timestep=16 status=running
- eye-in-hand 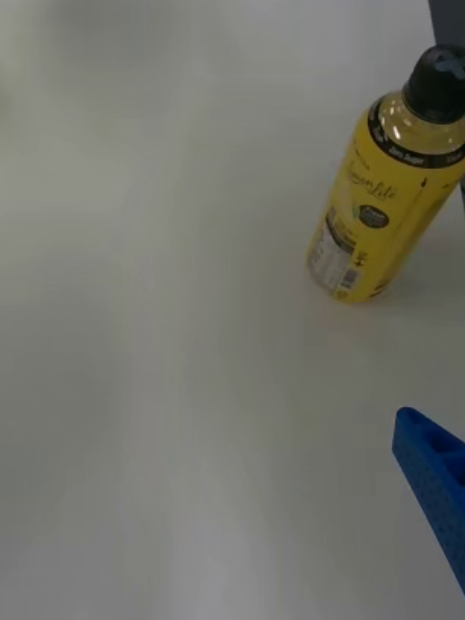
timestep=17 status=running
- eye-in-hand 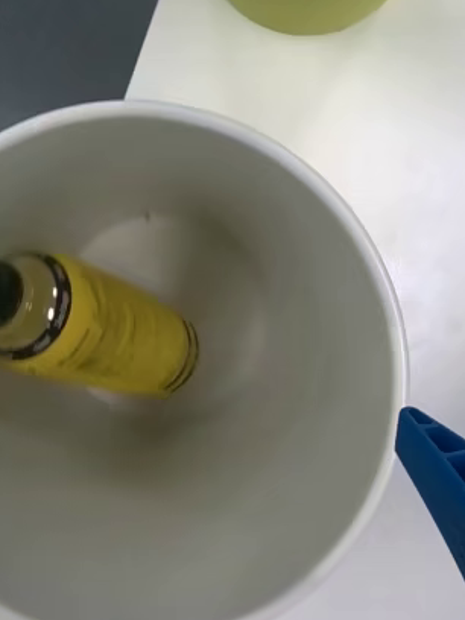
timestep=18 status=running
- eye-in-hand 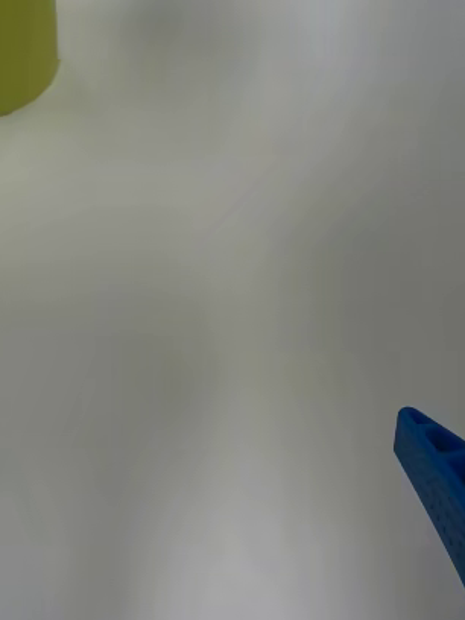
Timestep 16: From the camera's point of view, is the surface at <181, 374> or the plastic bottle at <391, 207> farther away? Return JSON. {"estimate": "surface at <181, 374>"}
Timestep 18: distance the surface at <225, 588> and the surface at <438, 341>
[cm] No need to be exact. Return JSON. {"estimate_cm": 23}
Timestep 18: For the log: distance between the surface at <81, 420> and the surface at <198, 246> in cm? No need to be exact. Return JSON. {"estimate_cm": 16}
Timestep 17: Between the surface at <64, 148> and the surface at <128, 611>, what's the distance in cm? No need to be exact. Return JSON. {"estimate_cm": 19}
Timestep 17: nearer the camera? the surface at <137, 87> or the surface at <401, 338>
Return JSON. {"estimate": "surface at <401, 338>"}
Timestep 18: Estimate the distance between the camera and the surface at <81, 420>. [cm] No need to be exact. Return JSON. {"estimate_cm": 40}
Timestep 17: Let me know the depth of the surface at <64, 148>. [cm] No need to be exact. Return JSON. {"estimate_cm": 24}
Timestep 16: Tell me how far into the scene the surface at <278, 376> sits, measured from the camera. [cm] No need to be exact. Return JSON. {"estimate_cm": 43}
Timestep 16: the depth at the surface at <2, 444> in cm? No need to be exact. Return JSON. {"estimate_cm": 40}
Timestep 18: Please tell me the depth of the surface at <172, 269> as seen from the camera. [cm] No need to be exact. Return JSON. {"estimate_cm": 46}
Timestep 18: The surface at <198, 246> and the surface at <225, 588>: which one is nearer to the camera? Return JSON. {"estimate": "surface at <225, 588>"}
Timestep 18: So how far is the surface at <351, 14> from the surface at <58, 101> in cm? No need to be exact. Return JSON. {"estimate_cm": 32}
